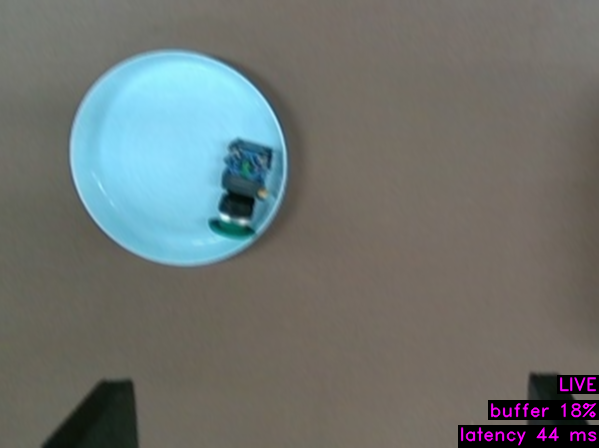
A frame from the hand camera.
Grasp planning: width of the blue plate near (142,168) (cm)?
18.6

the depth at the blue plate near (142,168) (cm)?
57.7

